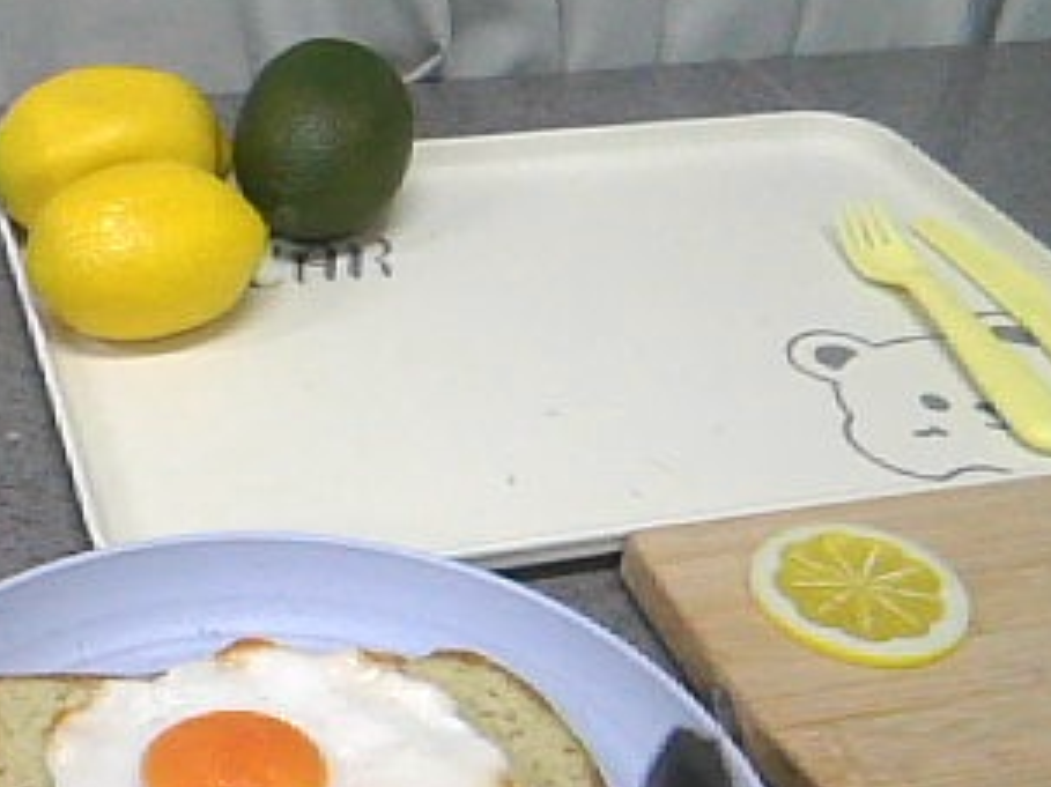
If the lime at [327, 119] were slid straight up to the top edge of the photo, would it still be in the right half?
No.
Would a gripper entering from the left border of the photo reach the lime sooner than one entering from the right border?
Yes.
